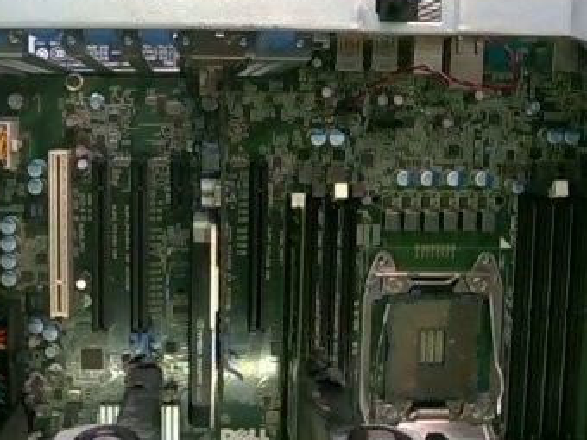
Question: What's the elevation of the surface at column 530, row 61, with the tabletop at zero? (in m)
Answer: Relative to the tabletop, the height of the surface at column 530, row 61 is 0.017 metres.

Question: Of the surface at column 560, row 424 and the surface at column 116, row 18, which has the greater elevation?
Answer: The one that's higher is the surface at column 116, row 18.

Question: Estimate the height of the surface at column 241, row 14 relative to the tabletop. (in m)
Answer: Relative to the tabletop, the height of the surface at column 241, row 14 is 0.164 metres.

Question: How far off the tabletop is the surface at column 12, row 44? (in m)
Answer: Relative to the tabletop, the height of the surface at column 12, row 44 is 0.124 metres.

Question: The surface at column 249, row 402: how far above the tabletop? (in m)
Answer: Measured up from the tabletop, the surface at column 249, row 402 is at 0.000 metres.

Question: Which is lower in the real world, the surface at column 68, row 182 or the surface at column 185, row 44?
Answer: The one that's lower is the surface at column 68, row 182.

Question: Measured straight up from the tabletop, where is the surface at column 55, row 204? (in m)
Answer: Relative to the tabletop, the height of the surface at column 55, row 204 is 0.023 metres.

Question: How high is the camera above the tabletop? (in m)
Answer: The camera is 0.366 metres above the tabletop.

